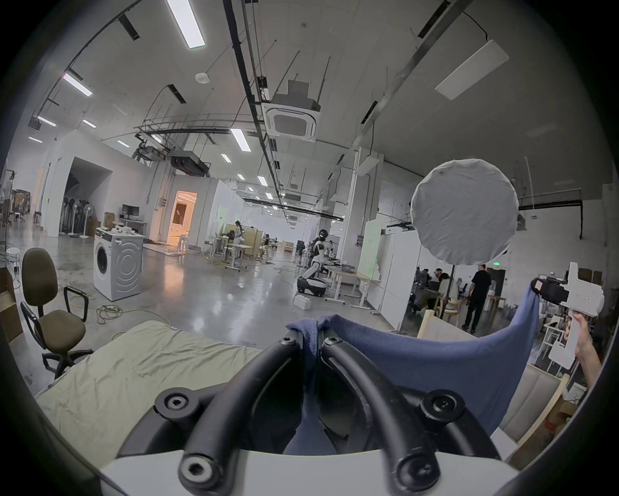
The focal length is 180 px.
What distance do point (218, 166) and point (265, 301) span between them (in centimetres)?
631.9

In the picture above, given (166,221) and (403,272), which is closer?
(403,272)

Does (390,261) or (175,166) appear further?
(175,166)

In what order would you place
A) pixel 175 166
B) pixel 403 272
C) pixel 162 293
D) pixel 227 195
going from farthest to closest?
pixel 227 195 > pixel 175 166 > pixel 403 272 > pixel 162 293

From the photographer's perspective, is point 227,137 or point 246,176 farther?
point 246,176

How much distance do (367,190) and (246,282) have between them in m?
5.051

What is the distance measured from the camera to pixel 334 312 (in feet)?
11.354

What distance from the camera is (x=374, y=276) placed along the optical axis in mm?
3856

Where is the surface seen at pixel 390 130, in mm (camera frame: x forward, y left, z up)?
(4490, -2454, 3604)

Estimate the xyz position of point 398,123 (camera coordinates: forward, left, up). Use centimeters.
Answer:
(407.7, -254.9, 359.8)

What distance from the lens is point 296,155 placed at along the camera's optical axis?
7.375 meters

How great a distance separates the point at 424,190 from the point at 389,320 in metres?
2.757

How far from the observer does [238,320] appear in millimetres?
2292

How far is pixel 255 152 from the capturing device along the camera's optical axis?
20.946 ft

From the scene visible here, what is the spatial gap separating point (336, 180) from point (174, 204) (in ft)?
22.205

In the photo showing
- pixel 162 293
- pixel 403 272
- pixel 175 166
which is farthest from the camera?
pixel 175 166

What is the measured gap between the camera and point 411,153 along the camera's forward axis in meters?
5.277

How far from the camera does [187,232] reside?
618.1 centimetres

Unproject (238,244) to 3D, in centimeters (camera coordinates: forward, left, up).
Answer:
(588.9, 238.8, 15.0)

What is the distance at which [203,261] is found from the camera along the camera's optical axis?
5277 mm

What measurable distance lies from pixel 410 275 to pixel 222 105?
22.401 feet

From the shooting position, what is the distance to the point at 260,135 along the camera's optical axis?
154.65 inches

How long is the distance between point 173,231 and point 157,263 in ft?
9.912
